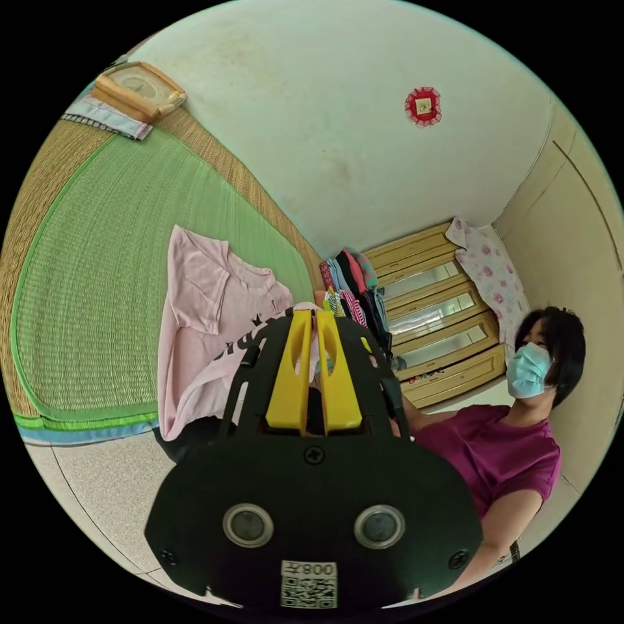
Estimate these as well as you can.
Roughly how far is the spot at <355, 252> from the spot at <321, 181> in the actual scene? I'd say 95.2 centimetres.
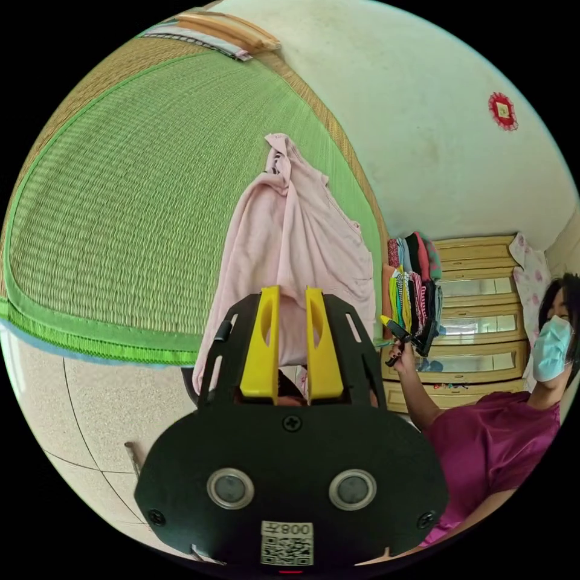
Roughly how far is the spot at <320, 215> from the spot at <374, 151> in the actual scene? I'd say 116.8 centimetres.
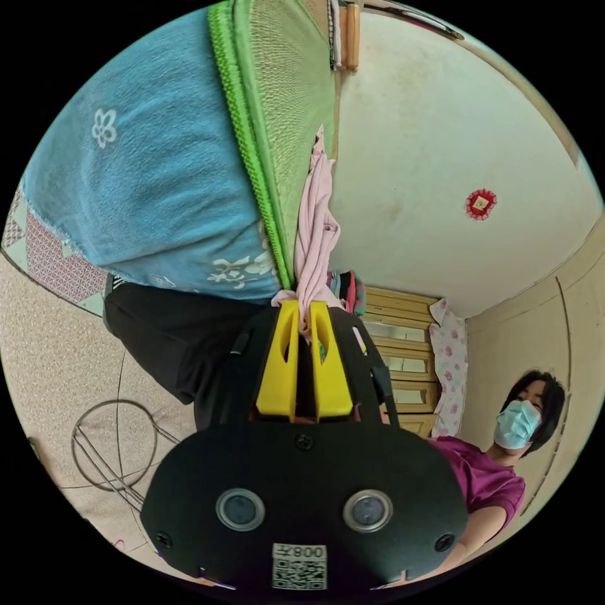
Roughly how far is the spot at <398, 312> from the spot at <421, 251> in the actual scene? I'd say 112.3 centimetres.
